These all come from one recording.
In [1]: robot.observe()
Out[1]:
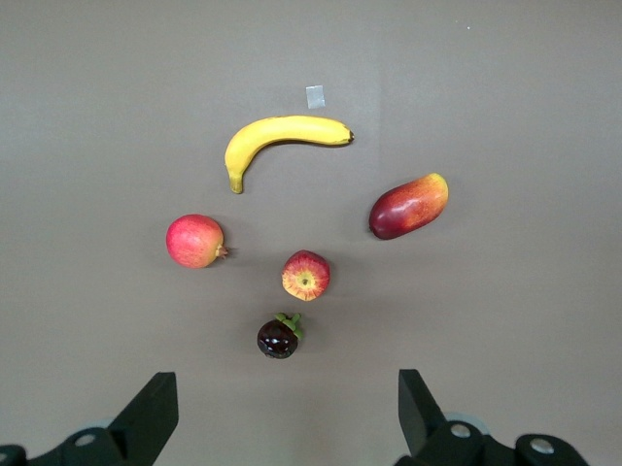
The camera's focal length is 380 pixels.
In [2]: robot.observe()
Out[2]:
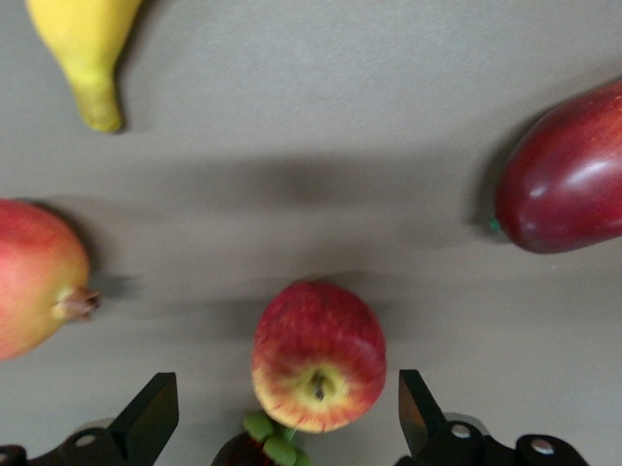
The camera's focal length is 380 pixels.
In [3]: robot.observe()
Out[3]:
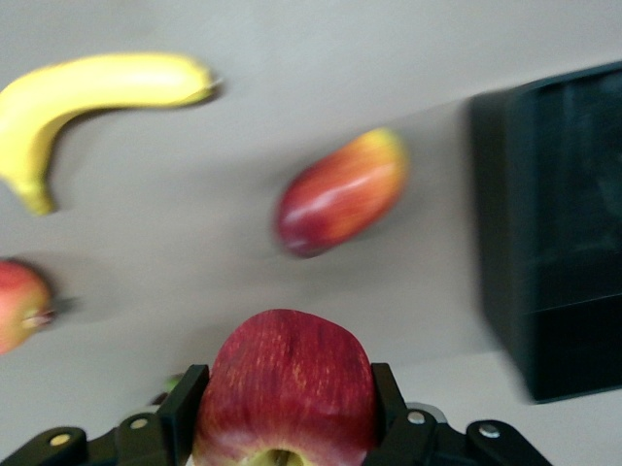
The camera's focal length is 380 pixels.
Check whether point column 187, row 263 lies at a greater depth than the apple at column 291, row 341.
yep
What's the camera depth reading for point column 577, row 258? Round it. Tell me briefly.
14 inches from the camera.
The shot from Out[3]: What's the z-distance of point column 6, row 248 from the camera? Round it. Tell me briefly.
Looks like 13 inches.
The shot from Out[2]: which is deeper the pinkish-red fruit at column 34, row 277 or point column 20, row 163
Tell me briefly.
I think point column 20, row 163.
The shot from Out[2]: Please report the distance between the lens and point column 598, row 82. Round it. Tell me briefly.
Its depth is about 7 inches.
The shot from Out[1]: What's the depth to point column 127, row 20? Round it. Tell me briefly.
It's 21 inches away.
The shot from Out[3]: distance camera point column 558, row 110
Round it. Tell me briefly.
It's 12 inches away.
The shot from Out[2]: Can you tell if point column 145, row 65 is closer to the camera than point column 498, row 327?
yep
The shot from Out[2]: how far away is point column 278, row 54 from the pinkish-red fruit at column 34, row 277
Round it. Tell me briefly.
They're about 6 inches apart.
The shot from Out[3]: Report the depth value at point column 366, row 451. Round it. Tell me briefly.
5 inches, roughly.
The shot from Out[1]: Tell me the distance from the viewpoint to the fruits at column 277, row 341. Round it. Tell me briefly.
Maybe 21 inches.
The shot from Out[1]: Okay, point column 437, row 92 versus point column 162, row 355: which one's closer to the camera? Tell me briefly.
Point column 437, row 92, I think.
